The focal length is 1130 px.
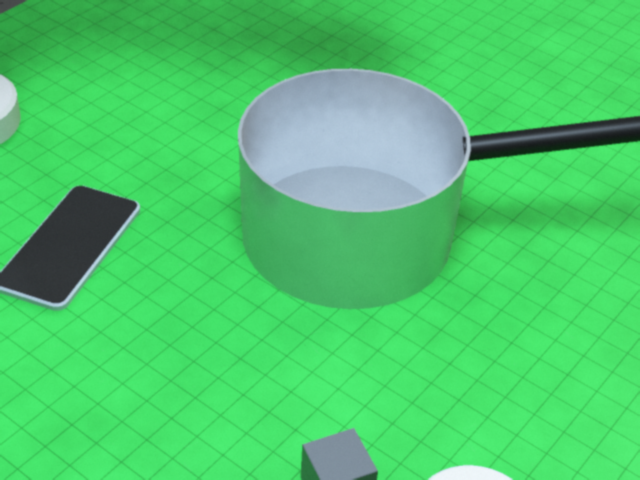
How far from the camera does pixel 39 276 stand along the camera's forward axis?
0.983 m

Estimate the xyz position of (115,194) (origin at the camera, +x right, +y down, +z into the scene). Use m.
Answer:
(-0.195, -0.043, 1.079)

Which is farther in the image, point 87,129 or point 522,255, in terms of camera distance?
point 87,129

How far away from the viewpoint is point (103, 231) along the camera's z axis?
102.9 cm

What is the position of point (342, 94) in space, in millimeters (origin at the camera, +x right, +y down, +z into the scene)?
(21, -136, 1062)

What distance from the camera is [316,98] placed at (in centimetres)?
105.9

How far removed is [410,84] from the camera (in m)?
1.036

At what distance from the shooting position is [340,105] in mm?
1070

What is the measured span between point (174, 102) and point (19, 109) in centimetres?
15.8

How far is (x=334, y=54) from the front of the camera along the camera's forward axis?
4.163ft

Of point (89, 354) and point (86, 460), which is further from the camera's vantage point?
point (89, 354)

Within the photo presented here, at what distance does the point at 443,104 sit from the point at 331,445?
0.348 metres

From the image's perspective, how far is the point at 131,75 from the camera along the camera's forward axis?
4.013 ft

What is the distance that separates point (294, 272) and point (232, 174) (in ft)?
0.590

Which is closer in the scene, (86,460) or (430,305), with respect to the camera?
(86,460)

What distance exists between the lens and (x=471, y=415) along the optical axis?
901 mm

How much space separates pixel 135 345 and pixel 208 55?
43.2cm

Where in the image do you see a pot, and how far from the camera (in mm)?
(368,166), 1115 mm
